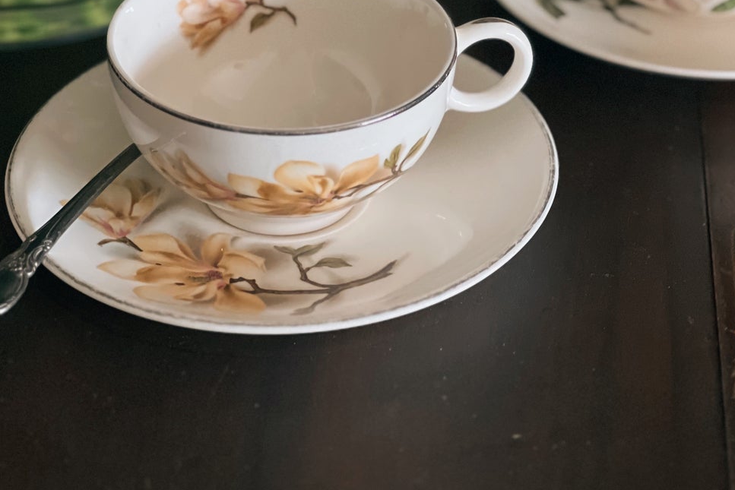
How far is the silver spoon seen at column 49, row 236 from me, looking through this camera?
Approx. 0.532 m.
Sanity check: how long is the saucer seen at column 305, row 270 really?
Approx. 0.153 m.
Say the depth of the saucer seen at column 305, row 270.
Approx. 0.549 m.
